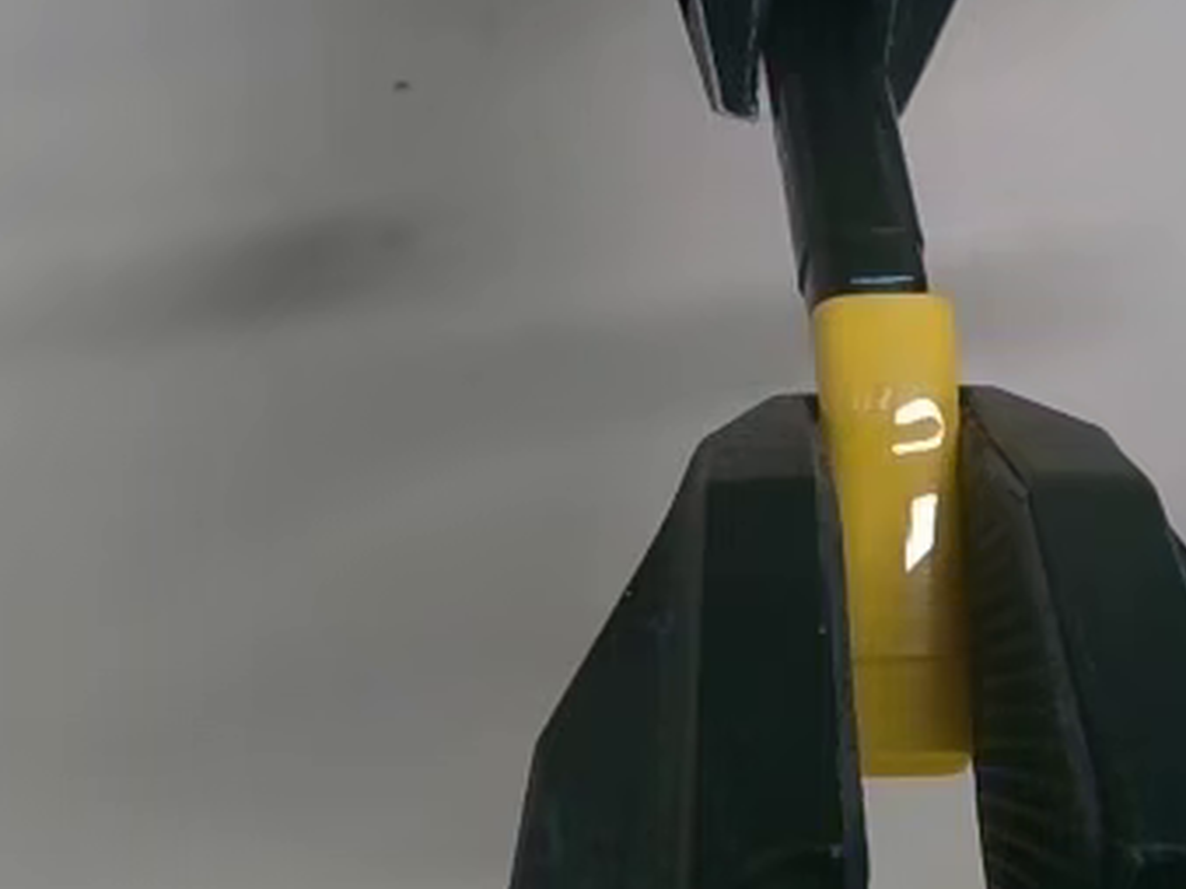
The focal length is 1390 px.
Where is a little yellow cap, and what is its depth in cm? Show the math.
Location: (893, 502)
Edges: (882, 296), (916, 775)
Size in pixels = sqrt((916 - 882)^2 + (775 - 296)^2) = 480 px
Physical size: about 3.1 cm
Depth = focal length * physical size / size in pixels = 1390 * 3.1 / 480 = 9.0 cm
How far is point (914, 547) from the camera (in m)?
0.09
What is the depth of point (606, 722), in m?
0.07
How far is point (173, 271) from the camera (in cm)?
20.7
